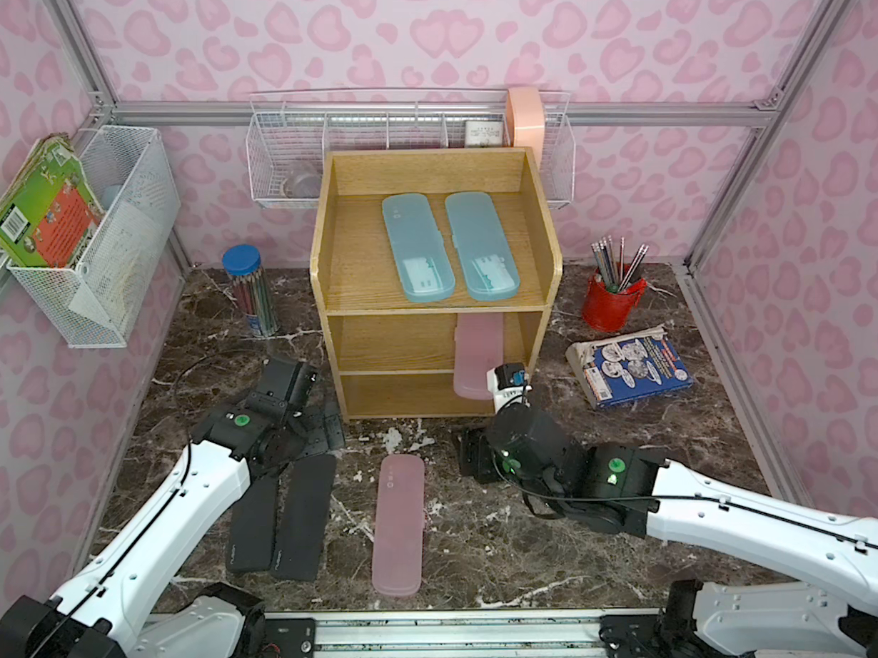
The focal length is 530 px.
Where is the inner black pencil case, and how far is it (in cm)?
(305, 509), 86.8 cm
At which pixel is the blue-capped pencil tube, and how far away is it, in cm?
(243, 264), 96.6 cm
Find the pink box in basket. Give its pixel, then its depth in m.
(527, 103), 0.847 m
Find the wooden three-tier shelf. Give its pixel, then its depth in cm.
(405, 245), 79.9 cm
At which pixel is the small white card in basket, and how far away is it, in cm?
(477, 133), 93.6 cm
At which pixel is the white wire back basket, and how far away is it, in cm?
(288, 136), 98.5 cm
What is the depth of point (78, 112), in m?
0.90
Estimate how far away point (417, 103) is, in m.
0.96
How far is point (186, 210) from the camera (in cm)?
116.5
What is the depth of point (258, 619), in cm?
67.0
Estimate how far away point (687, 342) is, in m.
1.09
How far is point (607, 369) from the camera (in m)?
1.02
